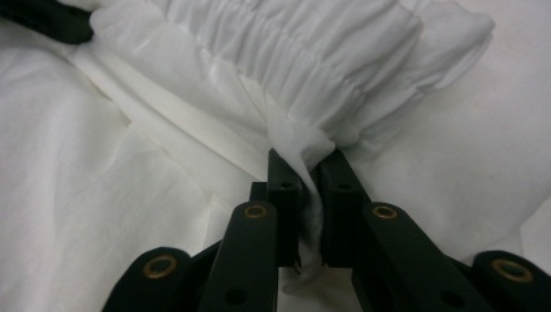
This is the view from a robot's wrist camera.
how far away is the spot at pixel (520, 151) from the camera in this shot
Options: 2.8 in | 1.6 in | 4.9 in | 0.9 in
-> 4.9 in
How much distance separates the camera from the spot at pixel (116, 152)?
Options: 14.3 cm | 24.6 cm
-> 14.3 cm
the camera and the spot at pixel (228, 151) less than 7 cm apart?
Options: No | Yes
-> No
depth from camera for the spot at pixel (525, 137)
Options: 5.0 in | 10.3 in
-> 5.0 in
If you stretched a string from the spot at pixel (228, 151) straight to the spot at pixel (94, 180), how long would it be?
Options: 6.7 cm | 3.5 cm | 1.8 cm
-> 6.7 cm
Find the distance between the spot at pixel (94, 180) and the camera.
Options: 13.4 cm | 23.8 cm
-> 13.4 cm
